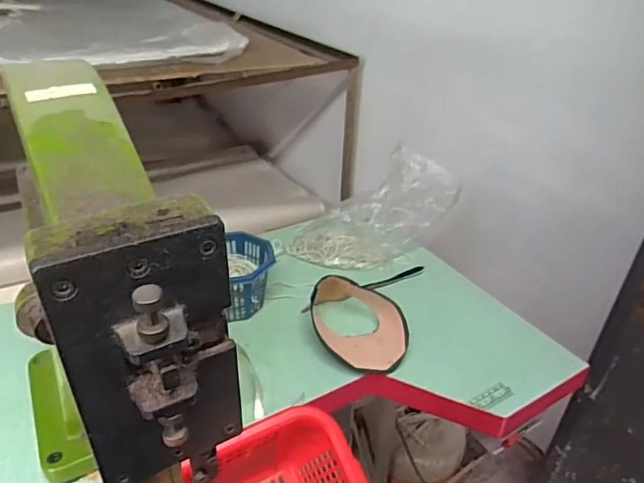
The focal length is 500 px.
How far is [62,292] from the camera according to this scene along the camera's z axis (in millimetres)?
199

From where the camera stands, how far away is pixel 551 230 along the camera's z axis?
3.126ft

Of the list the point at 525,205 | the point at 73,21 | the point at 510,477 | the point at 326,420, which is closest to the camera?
the point at 326,420

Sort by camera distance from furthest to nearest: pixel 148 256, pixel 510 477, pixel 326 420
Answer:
pixel 510 477 → pixel 326 420 → pixel 148 256

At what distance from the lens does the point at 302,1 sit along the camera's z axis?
1685 mm

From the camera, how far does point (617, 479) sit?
0.791 meters

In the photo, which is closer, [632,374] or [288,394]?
[288,394]

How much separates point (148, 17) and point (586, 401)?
182.1 centimetres

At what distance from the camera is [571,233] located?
88.9cm

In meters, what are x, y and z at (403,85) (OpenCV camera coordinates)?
(0.233, -0.445, 1.421)

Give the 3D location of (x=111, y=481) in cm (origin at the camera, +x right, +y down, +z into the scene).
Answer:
(-10.9, 12.5, 26.2)

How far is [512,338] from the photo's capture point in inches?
26.14

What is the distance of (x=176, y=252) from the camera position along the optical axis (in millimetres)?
216

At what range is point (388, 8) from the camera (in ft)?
4.508

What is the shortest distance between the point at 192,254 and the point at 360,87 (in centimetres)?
143.0

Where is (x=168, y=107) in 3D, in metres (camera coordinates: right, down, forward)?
(-0.742, -0.648, 2.427)

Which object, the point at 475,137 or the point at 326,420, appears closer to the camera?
the point at 326,420

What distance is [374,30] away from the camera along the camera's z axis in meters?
1.441

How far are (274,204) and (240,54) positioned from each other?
67.2 centimetres

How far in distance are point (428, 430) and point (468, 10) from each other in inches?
38.58

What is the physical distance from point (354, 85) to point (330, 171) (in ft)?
1.005

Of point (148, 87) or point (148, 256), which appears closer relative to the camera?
point (148, 256)

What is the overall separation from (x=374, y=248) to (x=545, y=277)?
1.302 ft
